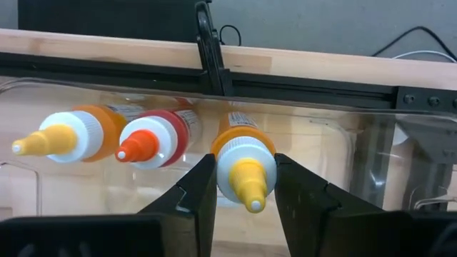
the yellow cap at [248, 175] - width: 1.4 centimetres.
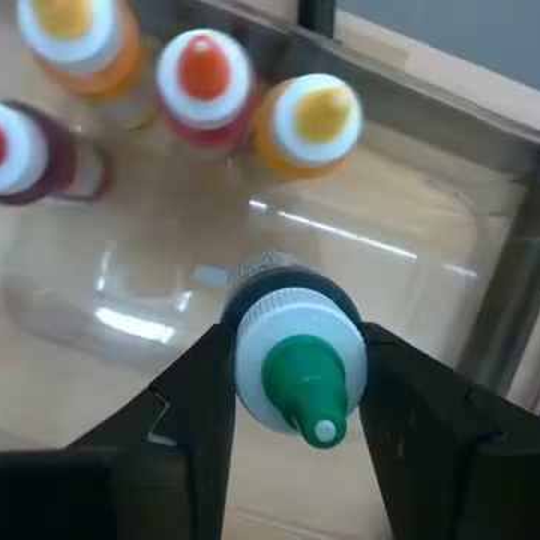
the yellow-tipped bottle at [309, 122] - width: 3.2 centimetres.
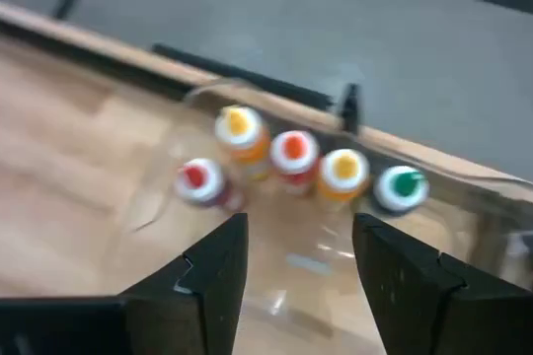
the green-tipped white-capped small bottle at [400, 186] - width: 3.2 centimetres.
